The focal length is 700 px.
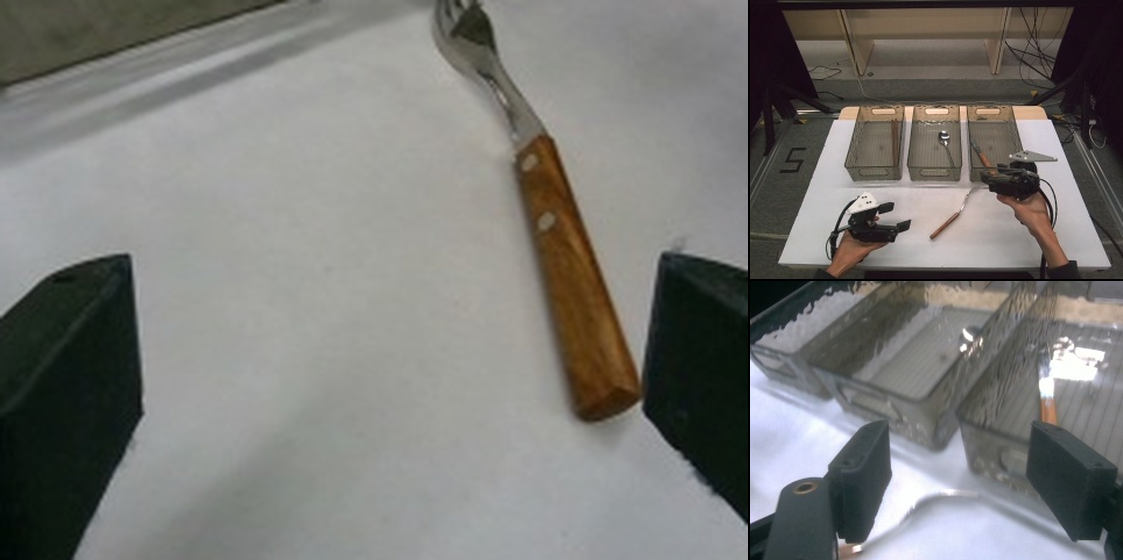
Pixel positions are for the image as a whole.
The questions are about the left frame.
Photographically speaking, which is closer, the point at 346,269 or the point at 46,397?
the point at 46,397

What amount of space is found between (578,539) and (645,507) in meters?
0.022

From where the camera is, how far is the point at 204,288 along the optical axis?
17.2cm

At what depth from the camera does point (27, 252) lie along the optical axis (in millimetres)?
163

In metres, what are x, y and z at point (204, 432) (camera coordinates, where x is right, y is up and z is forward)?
(-0.036, -0.033, 0.150)

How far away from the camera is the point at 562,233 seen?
8.07 inches

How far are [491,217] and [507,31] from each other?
119 millimetres

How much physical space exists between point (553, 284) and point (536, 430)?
4.4cm

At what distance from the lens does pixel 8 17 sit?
0.568ft

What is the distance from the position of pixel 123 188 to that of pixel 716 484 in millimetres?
153

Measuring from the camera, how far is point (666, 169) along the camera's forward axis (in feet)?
0.877

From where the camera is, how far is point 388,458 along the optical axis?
159mm

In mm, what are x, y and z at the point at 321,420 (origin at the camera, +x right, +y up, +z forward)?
(-12, -32, 160)

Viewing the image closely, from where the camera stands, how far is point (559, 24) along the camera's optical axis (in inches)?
12.46

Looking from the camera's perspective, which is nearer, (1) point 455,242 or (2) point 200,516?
(2) point 200,516

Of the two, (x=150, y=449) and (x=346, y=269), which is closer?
(x=150, y=449)

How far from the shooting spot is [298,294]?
0.588 ft
